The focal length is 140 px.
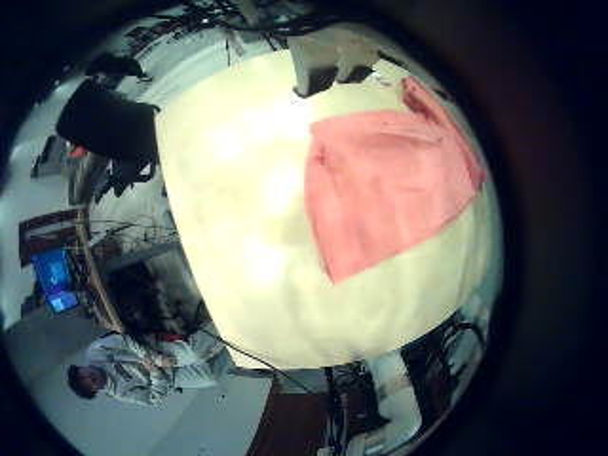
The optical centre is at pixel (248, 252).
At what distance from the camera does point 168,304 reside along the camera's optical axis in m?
1.596

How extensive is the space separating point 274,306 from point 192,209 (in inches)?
10.03

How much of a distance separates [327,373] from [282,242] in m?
0.409

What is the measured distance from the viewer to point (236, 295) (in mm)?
288

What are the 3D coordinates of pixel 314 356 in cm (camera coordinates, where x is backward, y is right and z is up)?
(-26.8, 15.5, -24.4)

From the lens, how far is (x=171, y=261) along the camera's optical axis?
1.375m

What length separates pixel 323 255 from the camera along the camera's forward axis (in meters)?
0.196

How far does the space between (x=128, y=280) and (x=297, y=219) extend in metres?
2.041

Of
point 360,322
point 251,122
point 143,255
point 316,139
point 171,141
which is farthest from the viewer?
point 143,255

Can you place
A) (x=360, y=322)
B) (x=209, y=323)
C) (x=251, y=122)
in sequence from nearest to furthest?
(x=251, y=122), (x=360, y=322), (x=209, y=323)

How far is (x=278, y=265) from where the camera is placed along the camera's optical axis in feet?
0.798

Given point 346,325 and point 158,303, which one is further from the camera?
point 158,303

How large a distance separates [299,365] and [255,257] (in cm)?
30.5

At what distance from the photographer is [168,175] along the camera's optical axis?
0.896 ft

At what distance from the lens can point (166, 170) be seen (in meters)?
0.271

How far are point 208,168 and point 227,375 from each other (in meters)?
2.007

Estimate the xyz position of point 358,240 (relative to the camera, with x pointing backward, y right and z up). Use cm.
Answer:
(-17.4, 15.9, 1.8)

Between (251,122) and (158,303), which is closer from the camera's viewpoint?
(251,122)

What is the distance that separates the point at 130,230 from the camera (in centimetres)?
153.4

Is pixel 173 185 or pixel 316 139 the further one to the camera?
pixel 173 185

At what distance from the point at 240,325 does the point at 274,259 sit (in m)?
0.183

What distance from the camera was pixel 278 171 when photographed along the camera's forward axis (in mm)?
205

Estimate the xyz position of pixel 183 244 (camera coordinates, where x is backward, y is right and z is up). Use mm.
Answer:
(-303, -147, 20)
